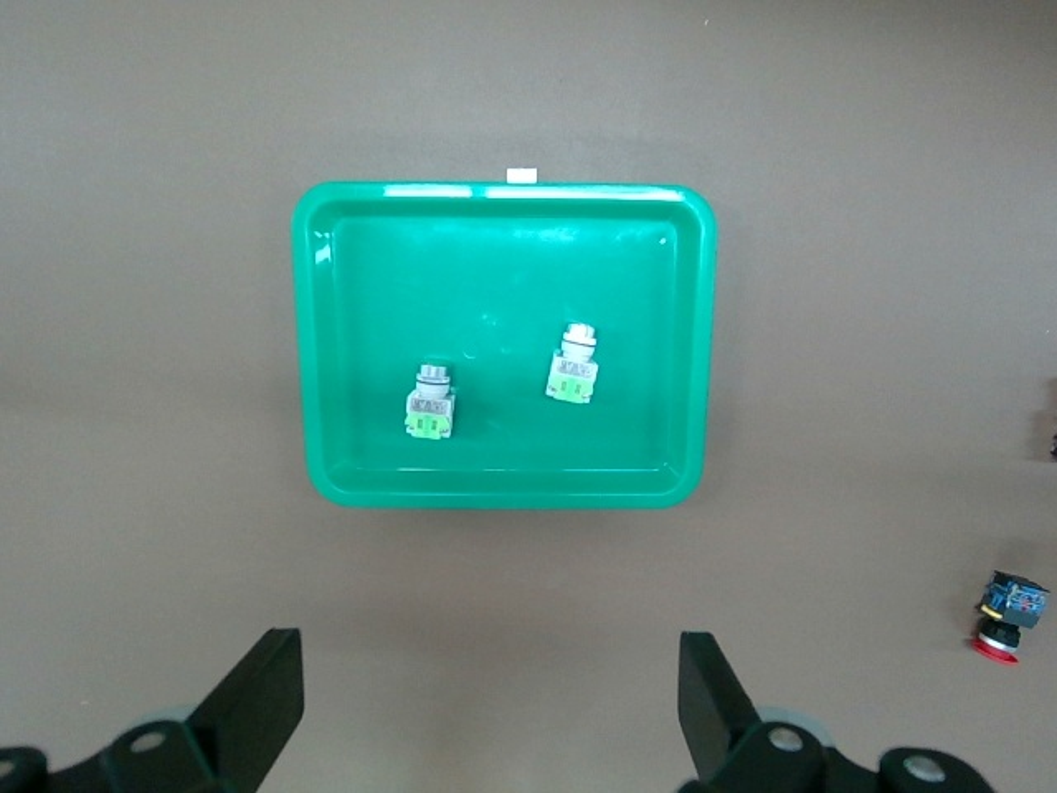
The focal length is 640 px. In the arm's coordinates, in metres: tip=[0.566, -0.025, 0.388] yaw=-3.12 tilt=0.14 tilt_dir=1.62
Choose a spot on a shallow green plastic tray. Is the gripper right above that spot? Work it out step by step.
Shallow green plastic tray: at (464, 276)
Spot straight below the gripper: (519, 371)
Offset right in the image ~ -0.043 m
Offset up in the image ~ 0.080 m
Image right, in the arm's axes = (cos(yaw), sin(yaw)) = (cos(-3.12), sin(-3.12)) = (-1.000, -0.022)
Image up, in the arm's axes = (-sin(yaw), cos(yaw)) = (0.022, -1.000)
Move = offset right * image right + offset up * image up = -0.043 * (-1.000, -0.022) + 0.080 * (0.022, -1.000) = (0.045, -0.079) m
Target = tip + move = (0.566, -0.025) + (0.045, -0.079) = (0.611, -0.104) m
Distance to move = sqrt(0.045**2 + (-0.079)**2) = 0.091 m
Lined up (within 0.02 m)? 0.091 >= 0.02, so no
